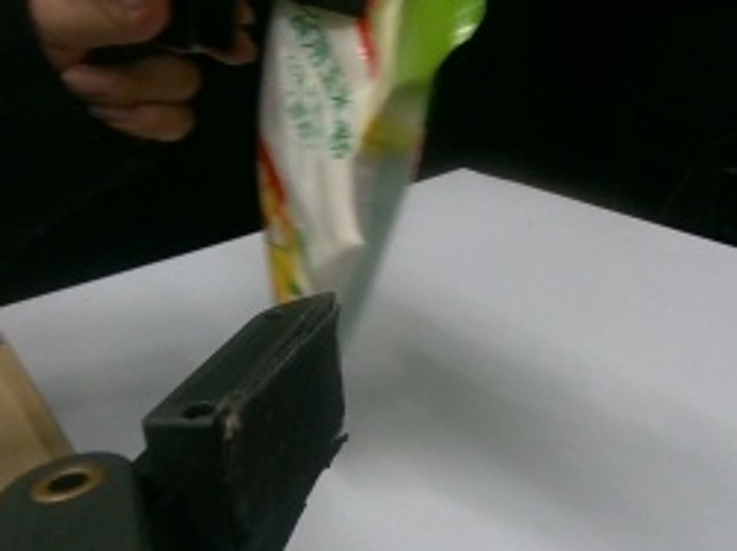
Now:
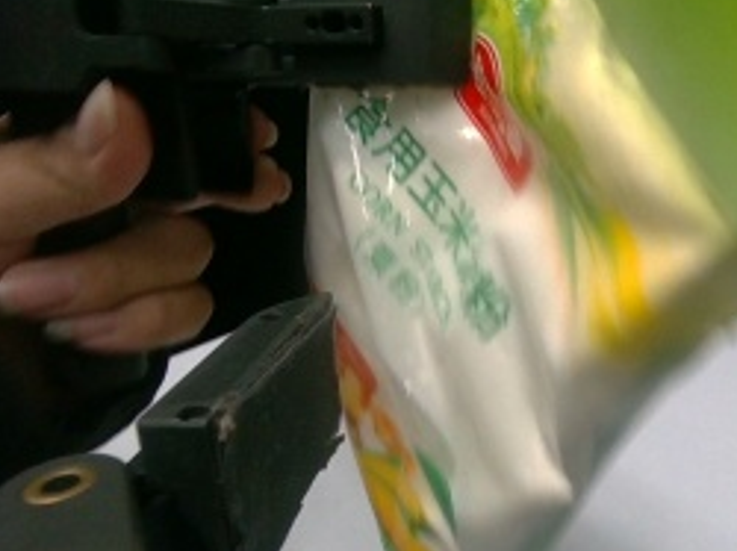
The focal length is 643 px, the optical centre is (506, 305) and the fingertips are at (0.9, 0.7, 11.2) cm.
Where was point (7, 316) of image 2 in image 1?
[68, 92]
